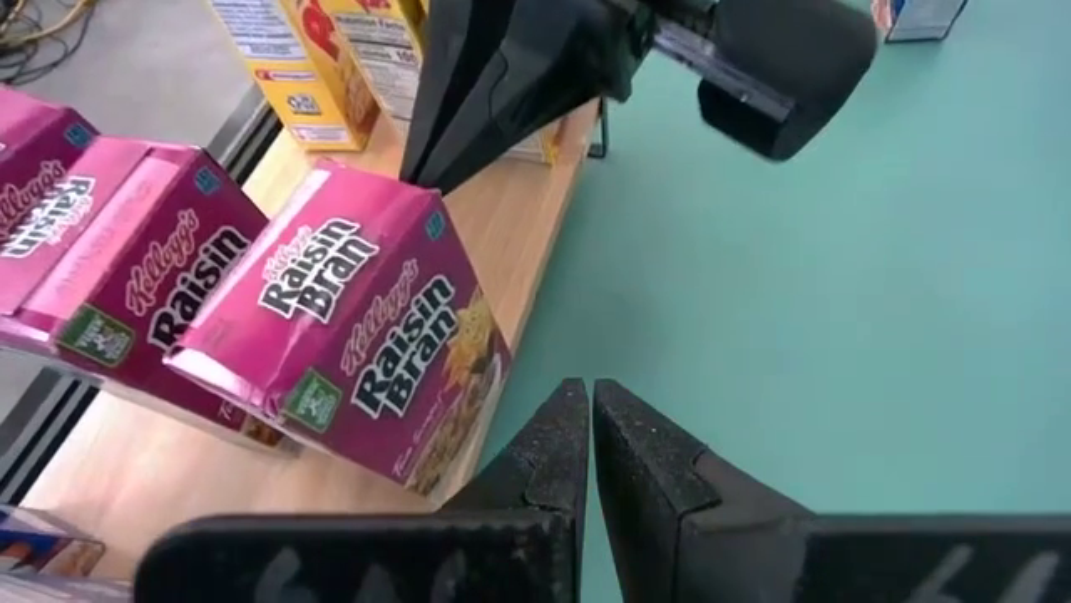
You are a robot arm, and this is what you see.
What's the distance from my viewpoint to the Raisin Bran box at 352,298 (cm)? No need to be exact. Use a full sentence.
The distance between the lens and the Raisin Bran box at 352,298 is 14 centimetres.
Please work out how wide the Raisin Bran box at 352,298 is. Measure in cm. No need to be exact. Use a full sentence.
The real width of the Raisin Bran box at 352,298 is roughly 7 centimetres.
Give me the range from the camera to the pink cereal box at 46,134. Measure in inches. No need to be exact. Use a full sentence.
In camera coordinates, the pink cereal box at 46,134 has a depth of 7 inches.
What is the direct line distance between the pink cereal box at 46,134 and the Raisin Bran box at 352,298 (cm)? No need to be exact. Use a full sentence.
The pink cereal box at 46,134 and the Raisin Bran box at 352,298 are 14 centimetres apart.
